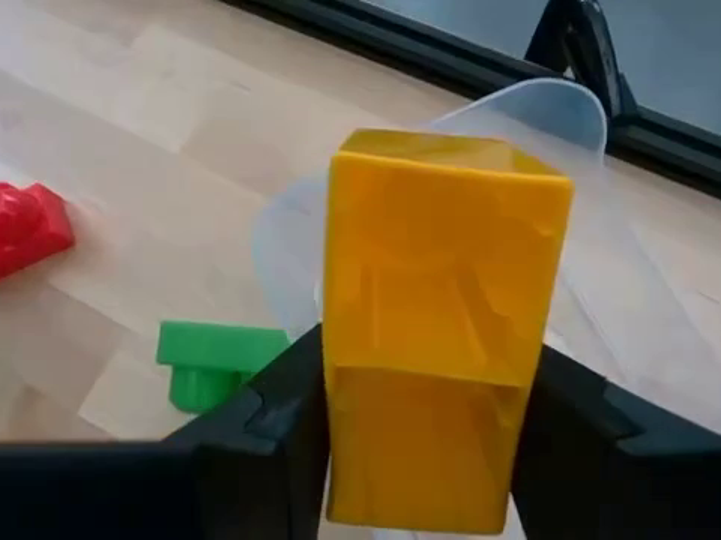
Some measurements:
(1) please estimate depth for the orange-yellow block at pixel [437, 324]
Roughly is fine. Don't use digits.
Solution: seven centimetres
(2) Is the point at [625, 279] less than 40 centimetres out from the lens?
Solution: yes
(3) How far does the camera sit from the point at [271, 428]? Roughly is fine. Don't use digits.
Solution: six centimetres
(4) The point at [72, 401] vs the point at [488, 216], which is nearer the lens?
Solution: the point at [488, 216]
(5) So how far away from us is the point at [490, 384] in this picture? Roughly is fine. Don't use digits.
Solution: seven centimetres
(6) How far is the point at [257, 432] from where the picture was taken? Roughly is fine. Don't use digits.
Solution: six centimetres
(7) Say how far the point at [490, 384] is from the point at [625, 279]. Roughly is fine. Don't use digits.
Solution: twenty centimetres
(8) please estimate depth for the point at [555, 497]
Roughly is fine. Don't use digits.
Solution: seven centimetres
